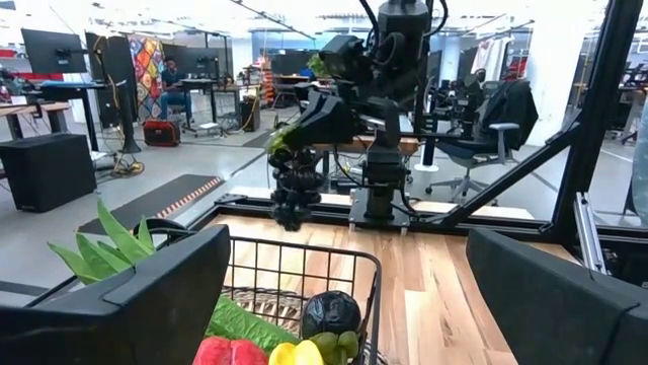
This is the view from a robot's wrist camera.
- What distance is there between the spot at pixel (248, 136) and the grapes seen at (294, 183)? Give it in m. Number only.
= 5.334
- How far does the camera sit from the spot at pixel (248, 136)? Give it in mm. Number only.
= 5499
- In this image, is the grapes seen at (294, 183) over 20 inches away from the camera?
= No.
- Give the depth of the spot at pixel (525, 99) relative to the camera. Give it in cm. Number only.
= 265.2
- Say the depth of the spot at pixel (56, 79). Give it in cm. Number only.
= 347.4
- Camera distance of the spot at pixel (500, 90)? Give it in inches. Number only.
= 106.1
